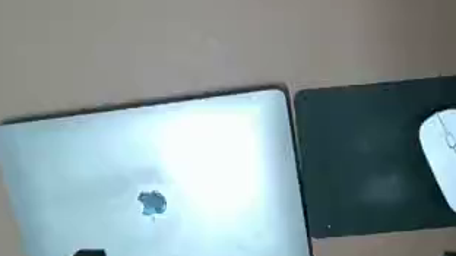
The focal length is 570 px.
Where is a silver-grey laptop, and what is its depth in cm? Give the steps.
Location: (184, 187)
Edge pixels: (18, 219), (298, 182)
Apparent span = √((298 − 18)² + (219 − 182)²) = 282 px
True span ≈ 29.9 cm
Distance from the camera = focal length × true span / apparent span = 570 × 29.9 / 282 = 60.4 cm
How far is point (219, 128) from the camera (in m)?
0.572
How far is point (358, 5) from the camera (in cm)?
55.6
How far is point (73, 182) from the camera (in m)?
0.585
